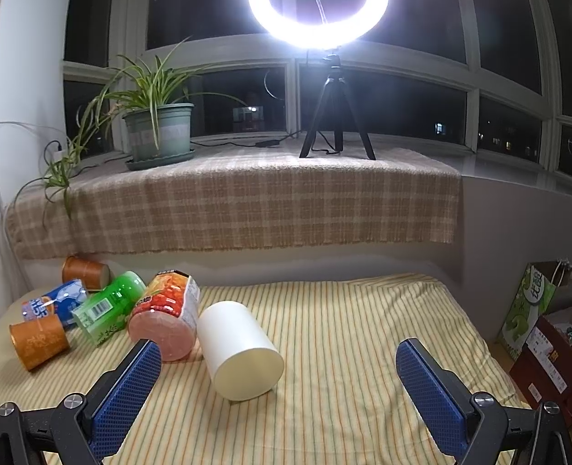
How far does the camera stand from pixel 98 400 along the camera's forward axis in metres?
0.06

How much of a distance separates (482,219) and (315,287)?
362mm

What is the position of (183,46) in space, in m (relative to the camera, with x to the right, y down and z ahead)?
(-0.405, -0.770, 0.907)

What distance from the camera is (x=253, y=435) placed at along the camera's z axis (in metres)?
0.21

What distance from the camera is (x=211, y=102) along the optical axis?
3.512ft

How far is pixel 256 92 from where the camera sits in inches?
41.74

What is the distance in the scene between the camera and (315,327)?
14.24 inches

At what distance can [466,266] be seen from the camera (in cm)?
49.9

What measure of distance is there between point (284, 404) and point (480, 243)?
0.49 m

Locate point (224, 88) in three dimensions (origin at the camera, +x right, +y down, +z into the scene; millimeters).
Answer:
(-248, -606, 1046)

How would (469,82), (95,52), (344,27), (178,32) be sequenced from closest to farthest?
(344,27), (95,52), (178,32), (469,82)

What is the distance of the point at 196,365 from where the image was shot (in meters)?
0.29

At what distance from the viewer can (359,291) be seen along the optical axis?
422 millimetres

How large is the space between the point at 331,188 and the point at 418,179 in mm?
148

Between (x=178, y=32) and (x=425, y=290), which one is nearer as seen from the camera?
(x=425, y=290)

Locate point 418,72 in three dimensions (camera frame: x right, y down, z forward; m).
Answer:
(0.587, -0.727, 1.003)

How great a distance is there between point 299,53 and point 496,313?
3.664 ft

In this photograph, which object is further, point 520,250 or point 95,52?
point 95,52

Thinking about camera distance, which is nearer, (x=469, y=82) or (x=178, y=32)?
(x=178, y=32)

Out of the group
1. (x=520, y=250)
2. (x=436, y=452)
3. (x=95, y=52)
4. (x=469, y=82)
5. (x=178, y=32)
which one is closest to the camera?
(x=436, y=452)

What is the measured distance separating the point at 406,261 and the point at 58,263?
0.70 m

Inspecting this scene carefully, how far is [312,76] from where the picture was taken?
1.02 meters

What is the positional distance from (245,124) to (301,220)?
0.84 metres
